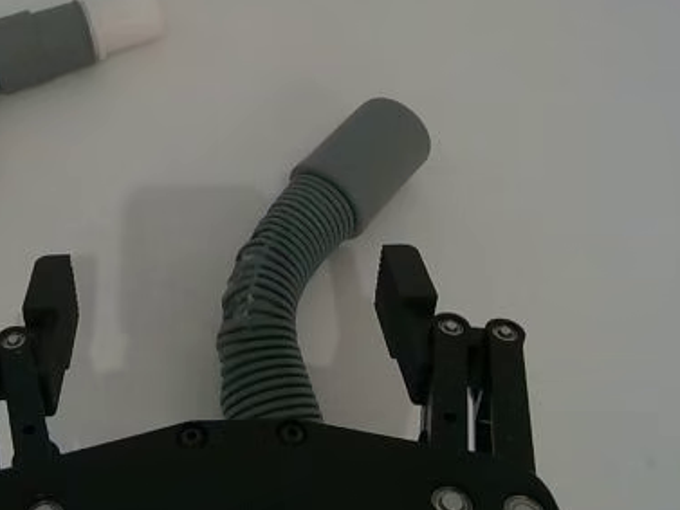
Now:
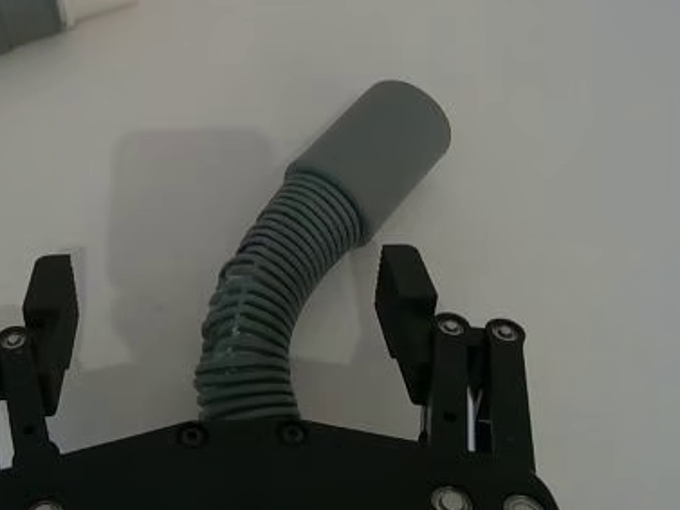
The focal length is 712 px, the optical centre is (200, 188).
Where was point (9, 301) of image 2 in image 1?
hidden
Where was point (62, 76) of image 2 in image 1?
[96, 103]
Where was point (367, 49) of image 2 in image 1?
[362, 75]
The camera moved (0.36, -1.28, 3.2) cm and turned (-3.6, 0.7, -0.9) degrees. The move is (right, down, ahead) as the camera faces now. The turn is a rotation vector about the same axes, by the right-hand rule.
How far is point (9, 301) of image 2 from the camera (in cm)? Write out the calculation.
In image 1: hidden, so can't triangulate
Estimated depth ≈ 19.6 cm
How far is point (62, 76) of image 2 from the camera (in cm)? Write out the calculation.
In image 1: (96, 103)
Lens distortion: small
Corrected for the turn = (96, 103) rotated by (3.6, -0.7, 0.9) degrees = (88, 55)
Disparity in x = 88 − 62 = 26 px
Pixels from centre = 88 − 200 = -112 px
Depth = (focal length × move right − pixels from centre × move ahead) / disparity = (712 × 0.36 − (-112) × 3.2) / 26 = (256.32 − (-358.4)) / 26 = 614.72 / 26 = 23.6 cm
